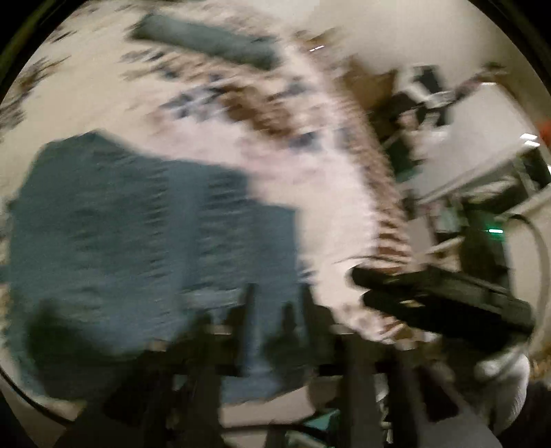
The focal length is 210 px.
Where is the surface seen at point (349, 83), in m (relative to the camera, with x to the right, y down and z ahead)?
(0.674, -1.457, 1.559)

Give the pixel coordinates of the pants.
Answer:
[138,248]

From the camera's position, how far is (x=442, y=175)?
1.89 metres

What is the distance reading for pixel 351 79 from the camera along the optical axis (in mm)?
1515

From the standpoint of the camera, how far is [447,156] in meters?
1.78

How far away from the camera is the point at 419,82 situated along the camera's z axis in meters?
1.15

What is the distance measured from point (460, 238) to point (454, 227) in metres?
0.15

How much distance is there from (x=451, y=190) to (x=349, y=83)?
1.65 meters

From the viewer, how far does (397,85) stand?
1333mm

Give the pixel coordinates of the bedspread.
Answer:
[309, 179]

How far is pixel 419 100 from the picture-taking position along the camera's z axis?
3.925 ft

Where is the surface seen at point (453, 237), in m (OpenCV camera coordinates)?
(2.094, 0.014, 1.914)

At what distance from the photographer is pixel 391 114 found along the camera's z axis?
1.44 m

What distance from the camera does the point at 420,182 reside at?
7.043 feet
